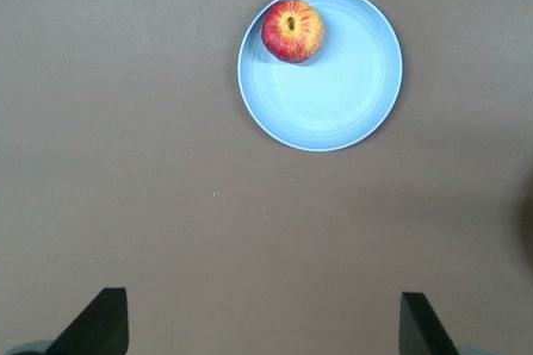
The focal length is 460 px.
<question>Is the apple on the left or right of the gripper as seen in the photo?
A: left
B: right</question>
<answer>B: right</answer>
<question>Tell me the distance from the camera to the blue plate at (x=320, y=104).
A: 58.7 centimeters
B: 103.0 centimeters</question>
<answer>A: 58.7 centimeters</answer>
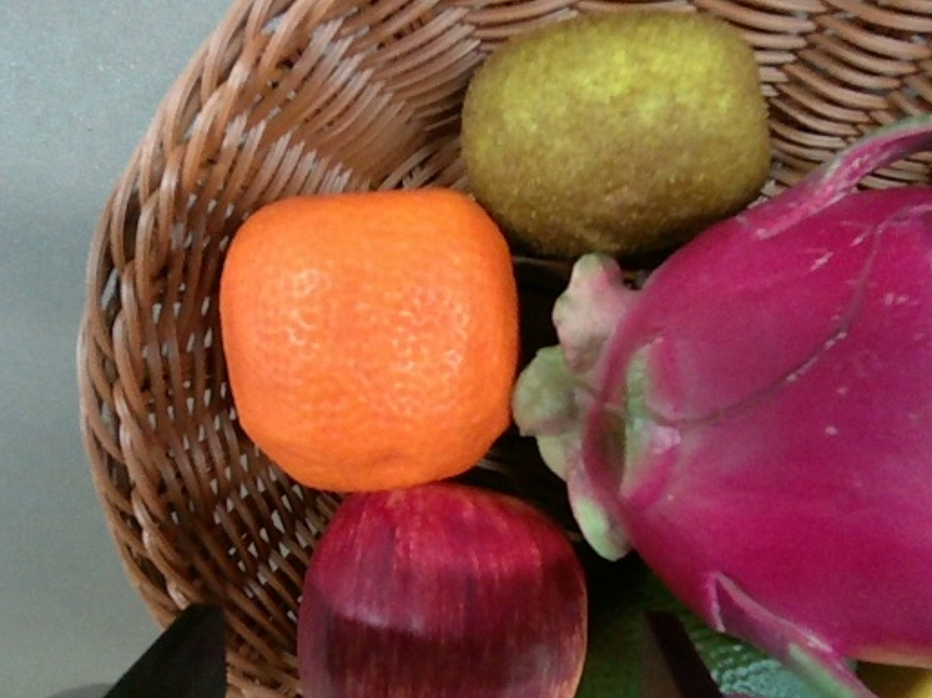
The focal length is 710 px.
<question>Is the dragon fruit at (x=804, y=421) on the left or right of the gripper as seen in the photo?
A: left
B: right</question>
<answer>B: right</answer>
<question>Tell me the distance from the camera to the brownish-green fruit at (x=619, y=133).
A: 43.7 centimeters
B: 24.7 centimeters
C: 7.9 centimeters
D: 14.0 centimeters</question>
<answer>D: 14.0 centimeters</answer>
